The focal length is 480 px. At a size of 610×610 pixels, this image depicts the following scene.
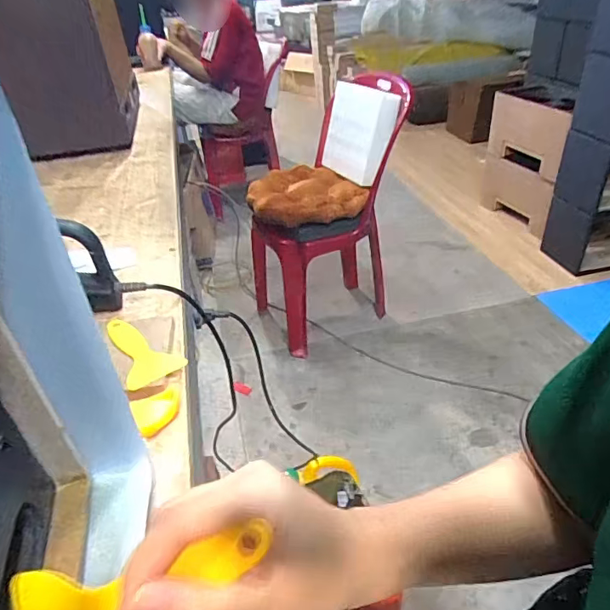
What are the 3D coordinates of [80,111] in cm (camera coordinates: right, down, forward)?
(-51.0, -43.8, 114.7)

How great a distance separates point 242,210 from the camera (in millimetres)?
2632

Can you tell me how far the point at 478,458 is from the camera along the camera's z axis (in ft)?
4.36

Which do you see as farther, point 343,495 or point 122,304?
point 343,495

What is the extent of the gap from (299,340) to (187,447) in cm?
139.6

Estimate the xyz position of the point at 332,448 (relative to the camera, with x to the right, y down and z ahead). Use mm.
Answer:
(82, 424, 1402)

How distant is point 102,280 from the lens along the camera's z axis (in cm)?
53.2

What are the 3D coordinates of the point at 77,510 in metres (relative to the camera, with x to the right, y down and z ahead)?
(-0.141, 0.129, 0.300)

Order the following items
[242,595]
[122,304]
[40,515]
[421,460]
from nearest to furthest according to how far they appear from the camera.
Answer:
[242,595] < [40,515] < [122,304] < [421,460]

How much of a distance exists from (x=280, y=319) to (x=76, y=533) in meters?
1.67

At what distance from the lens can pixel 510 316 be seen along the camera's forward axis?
1856 millimetres

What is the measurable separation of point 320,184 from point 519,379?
92.4cm

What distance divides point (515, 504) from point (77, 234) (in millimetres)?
473

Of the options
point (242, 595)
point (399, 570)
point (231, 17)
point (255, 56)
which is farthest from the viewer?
point (255, 56)

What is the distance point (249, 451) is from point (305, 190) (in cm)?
81.7

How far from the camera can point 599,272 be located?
2060 millimetres

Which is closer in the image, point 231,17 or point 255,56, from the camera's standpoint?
point 231,17

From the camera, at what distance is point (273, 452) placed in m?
1.40

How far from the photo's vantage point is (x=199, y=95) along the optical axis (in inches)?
91.52

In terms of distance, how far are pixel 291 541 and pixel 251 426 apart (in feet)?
4.17

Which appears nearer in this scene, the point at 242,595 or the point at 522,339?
the point at 242,595

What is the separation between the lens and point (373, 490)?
4.181ft

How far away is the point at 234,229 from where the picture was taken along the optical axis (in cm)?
258.8
